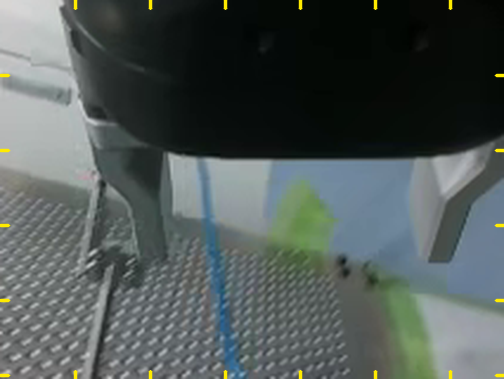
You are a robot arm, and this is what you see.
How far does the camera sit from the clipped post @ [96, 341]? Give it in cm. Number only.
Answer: 38.0
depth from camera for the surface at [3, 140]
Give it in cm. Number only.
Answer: 122.5
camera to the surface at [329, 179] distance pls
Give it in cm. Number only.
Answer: 106.3
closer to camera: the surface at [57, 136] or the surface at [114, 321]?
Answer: surface at [114, 321]
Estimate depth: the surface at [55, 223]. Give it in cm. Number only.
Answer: 67.0
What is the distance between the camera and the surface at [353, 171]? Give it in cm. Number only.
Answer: 107.5
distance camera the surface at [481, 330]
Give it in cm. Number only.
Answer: 70.9
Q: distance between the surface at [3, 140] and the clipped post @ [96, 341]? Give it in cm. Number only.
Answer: 92.6
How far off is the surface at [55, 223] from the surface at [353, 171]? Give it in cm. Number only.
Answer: 52.9
